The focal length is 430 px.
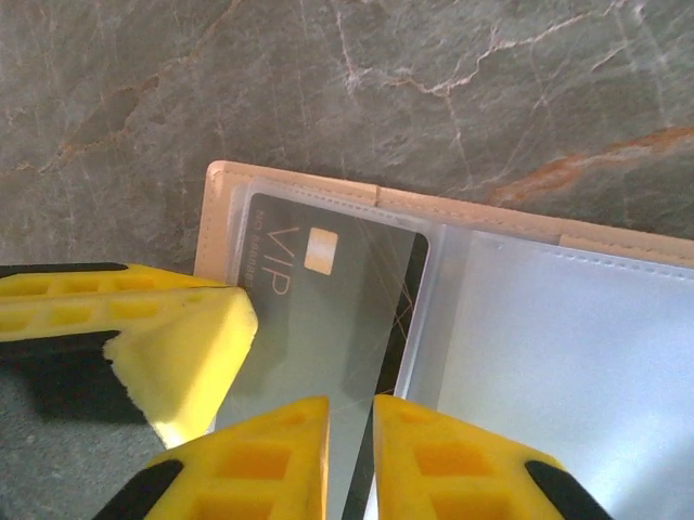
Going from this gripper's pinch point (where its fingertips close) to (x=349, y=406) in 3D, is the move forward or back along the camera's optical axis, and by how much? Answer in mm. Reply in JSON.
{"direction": "forward", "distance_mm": 20}

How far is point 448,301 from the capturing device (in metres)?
0.10

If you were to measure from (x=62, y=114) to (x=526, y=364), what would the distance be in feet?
0.70

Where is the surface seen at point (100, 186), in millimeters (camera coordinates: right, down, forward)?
(-106, -29, 177)

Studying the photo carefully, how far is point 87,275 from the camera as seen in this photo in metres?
0.11

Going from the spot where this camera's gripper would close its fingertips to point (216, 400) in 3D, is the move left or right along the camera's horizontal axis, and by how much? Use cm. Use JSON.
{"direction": "left", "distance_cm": 3.3}

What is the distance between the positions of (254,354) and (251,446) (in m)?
0.06

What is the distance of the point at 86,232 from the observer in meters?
0.18

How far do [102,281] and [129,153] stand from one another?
0.07 metres

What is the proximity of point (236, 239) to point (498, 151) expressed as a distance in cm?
8.1

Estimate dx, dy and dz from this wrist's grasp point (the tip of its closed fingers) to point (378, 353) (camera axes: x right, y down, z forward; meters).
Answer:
(0.007, -0.011, 0.014)

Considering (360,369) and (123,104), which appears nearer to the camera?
(360,369)

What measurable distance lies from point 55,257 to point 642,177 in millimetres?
229

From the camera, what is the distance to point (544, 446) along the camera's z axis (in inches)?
3.42

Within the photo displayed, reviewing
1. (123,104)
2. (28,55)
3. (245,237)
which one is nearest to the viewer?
(245,237)

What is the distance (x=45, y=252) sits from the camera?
8.04 inches

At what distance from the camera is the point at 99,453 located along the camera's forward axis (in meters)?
0.08

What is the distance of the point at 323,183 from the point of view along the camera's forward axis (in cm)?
11.8

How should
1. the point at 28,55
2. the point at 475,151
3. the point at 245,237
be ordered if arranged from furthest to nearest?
the point at 28,55
the point at 245,237
the point at 475,151

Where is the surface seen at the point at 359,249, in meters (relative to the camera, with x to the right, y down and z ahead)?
(0.002, -0.002, 0.110)

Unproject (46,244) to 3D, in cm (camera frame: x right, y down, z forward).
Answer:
(-14.8, -0.6, 20.3)

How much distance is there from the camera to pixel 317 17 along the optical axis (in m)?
0.12

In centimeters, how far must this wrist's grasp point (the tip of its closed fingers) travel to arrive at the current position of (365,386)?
1.7

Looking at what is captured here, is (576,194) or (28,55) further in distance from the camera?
(28,55)

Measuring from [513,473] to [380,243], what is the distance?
0.06 metres

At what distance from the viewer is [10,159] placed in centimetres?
21.9

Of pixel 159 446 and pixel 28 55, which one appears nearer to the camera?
pixel 159 446
